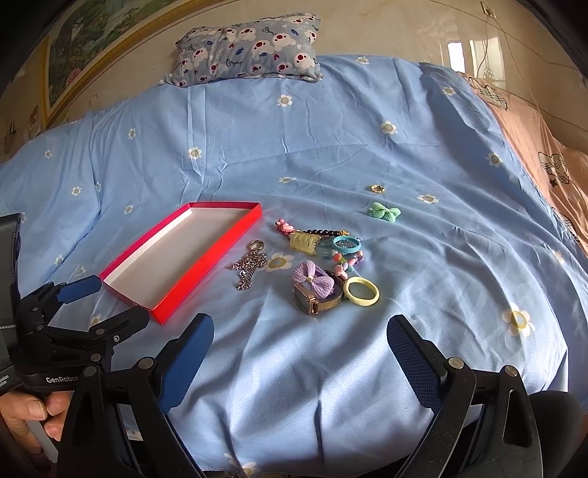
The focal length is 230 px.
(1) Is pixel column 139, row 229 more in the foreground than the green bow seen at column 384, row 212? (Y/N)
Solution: N
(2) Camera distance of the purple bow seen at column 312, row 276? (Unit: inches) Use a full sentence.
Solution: Measured from the camera, the purple bow seen at column 312, row 276 is 9.5in away.
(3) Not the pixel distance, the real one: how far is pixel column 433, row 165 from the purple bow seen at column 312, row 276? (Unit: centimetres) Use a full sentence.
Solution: Pixel column 433, row 165 and the purple bow seen at column 312, row 276 are 49.9cm apart.
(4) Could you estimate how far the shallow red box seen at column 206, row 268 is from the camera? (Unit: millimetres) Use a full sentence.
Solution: Seen from the camera, the shallow red box seen at column 206, row 268 lies at a depth of 307mm.
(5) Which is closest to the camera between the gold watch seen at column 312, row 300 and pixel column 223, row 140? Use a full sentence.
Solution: Of the gold watch seen at column 312, row 300 and pixel column 223, row 140, nearest the camera position is the gold watch seen at column 312, row 300.
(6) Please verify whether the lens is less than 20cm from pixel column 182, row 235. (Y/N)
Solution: N
